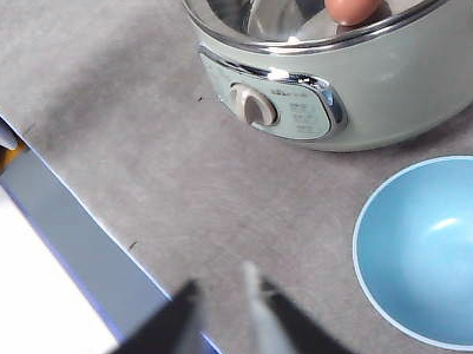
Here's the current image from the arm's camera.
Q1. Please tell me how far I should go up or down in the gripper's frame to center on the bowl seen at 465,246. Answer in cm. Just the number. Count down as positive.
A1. +9.3

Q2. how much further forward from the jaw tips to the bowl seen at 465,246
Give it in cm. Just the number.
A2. 20.0

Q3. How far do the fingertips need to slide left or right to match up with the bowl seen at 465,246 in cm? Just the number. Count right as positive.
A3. +15.7

